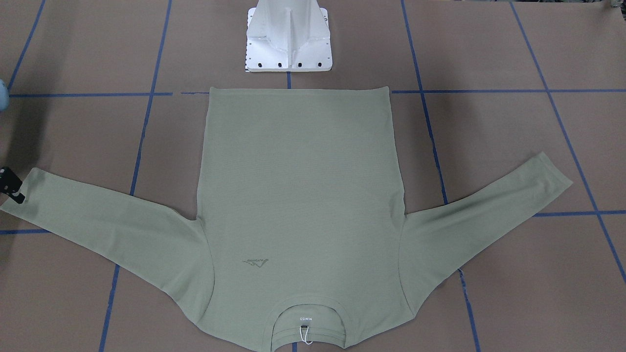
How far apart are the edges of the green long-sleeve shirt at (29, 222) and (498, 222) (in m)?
1.144
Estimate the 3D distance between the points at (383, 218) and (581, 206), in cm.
53.2
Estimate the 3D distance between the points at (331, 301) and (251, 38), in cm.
81.1
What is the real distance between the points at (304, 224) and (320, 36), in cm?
61.4
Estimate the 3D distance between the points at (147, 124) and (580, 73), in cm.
133.9
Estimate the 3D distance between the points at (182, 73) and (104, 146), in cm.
30.2
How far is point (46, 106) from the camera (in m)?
0.938
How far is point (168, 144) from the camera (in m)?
0.908
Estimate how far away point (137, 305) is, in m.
0.743
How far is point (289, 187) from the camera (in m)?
0.869
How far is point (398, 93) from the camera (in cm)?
101.7
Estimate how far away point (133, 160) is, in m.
0.884
